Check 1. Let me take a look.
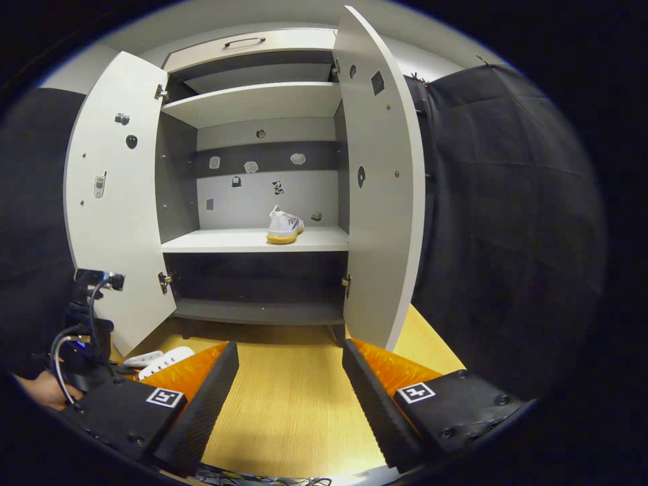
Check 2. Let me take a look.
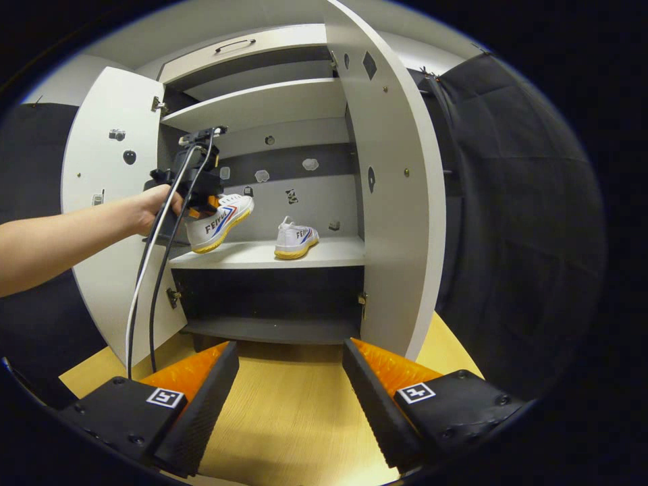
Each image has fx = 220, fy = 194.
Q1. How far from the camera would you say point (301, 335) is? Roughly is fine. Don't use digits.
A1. Forty-five centimetres.

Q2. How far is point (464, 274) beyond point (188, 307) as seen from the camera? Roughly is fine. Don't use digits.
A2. Thirty-seven centimetres.

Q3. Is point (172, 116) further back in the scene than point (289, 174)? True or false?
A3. False.

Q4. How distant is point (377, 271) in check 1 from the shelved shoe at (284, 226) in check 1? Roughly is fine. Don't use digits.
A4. Twenty-three centimetres.

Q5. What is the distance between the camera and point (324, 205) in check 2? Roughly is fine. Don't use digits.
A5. Sixty-six centimetres.

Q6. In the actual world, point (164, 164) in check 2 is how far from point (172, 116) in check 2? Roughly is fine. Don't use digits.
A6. Sixteen centimetres.

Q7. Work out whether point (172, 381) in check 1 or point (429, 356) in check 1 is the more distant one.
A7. Point (429, 356) in check 1.

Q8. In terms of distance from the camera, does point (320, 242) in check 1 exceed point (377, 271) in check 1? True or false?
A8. True.

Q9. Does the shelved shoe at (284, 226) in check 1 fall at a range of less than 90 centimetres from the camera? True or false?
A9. True.

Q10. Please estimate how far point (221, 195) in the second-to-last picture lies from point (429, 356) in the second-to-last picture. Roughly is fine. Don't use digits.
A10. Eighty-seven centimetres.

